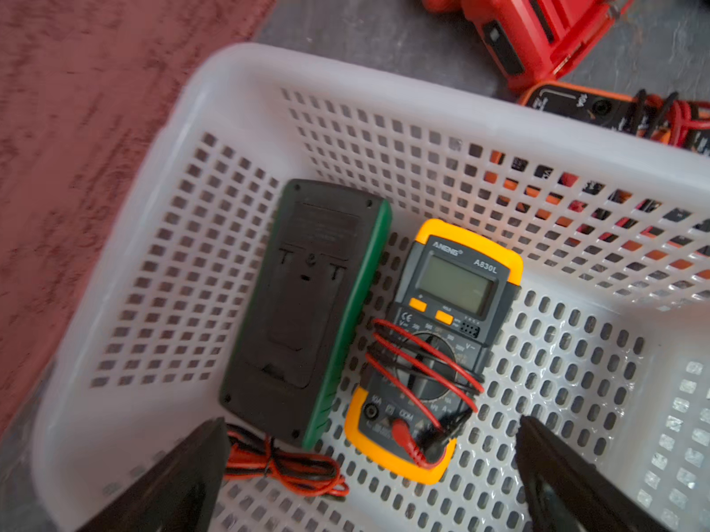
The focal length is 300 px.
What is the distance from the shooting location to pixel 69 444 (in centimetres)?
17.9

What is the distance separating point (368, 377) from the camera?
7.06 inches

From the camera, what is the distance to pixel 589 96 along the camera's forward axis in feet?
0.577

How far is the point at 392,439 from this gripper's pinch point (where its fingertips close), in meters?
0.088

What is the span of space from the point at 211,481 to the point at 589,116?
0.248 metres

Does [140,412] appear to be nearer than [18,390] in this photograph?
Yes

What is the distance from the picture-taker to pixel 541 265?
0.616ft

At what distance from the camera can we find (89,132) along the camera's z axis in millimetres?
277

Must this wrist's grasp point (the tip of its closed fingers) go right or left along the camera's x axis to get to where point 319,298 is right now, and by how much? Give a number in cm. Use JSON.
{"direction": "left", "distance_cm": 2.9}

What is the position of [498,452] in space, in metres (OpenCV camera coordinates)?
(0.097, 0.117, 0.196)

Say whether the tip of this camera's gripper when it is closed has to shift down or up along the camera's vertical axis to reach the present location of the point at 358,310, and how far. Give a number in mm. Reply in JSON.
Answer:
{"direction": "up", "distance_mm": 20}

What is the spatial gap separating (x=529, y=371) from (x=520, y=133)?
14.5 cm

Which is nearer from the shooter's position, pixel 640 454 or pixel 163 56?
pixel 640 454

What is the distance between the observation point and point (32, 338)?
1.106 ft

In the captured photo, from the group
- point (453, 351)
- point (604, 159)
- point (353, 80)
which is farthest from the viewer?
point (453, 351)

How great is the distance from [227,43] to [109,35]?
4.26 inches

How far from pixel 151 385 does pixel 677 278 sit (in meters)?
0.314

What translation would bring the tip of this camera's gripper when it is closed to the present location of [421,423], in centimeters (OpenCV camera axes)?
(3.4, 3.4, 7.4)

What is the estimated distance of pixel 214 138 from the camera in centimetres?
19.2

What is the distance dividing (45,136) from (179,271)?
0.180 meters

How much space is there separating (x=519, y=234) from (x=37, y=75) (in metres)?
0.358

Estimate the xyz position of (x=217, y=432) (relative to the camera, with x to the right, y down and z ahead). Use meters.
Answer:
(-0.041, 0.047, 0.092)

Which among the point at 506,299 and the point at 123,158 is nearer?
the point at 506,299

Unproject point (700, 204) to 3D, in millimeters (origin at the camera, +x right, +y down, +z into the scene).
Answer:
(125, -21, 102)

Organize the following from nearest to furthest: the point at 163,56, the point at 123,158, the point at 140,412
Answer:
the point at 140,412
the point at 163,56
the point at 123,158

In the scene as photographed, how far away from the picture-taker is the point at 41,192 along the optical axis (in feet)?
0.900

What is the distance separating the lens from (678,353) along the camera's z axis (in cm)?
16.0
